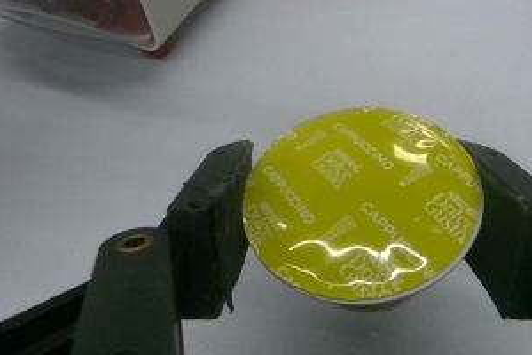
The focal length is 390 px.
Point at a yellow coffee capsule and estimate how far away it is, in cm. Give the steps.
Position in the image: (364, 203)
Endpoints: (243, 206), (481, 206)
Size in the image = 481 - 243 = 238 px
True size ~ 4.9 cm
Distance from the camera = focal length * true size / size in the image = 390 * 4.9 / 238 = 8.0 cm
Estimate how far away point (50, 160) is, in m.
0.17
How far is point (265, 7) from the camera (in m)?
0.23
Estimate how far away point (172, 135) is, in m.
0.18
